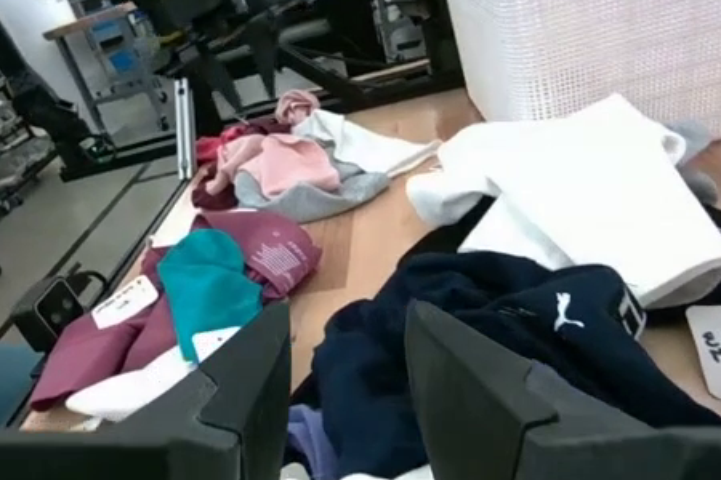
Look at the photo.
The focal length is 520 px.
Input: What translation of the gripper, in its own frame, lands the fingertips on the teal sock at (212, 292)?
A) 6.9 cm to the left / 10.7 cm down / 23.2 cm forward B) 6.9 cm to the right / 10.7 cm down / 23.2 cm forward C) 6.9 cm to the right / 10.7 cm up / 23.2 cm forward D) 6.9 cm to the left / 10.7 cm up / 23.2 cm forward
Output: A) 6.9 cm to the left / 10.7 cm down / 23.2 cm forward
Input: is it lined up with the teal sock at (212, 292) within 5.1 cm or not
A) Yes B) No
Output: B) No
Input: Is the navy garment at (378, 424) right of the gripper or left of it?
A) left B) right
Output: B) right
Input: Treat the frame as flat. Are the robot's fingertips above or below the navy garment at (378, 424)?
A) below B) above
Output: B) above
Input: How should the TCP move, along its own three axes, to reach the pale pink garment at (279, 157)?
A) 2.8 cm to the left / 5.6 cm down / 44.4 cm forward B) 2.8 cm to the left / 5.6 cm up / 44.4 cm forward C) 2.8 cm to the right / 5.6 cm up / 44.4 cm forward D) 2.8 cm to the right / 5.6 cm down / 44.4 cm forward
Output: A) 2.8 cm to the left / 5.6 cm down / 44.4 cm forward
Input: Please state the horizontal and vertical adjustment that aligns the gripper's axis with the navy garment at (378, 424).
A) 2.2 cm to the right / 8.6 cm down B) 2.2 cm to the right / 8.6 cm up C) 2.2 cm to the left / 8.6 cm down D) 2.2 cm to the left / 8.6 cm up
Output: A) 2.2 cm to the right / 8.6 cm down
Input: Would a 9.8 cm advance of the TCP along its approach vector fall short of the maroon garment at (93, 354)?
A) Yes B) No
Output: A) Yes
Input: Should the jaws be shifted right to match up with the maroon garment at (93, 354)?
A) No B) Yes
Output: A) No
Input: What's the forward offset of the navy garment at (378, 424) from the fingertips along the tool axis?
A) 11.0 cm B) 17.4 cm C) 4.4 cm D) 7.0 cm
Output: D) 7.0 cm
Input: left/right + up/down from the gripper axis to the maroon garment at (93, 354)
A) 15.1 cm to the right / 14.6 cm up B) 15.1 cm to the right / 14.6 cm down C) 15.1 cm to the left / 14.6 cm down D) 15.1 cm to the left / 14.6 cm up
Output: C) 15.1 cm to the left / 14.6 cm down
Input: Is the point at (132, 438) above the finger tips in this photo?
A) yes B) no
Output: B) no
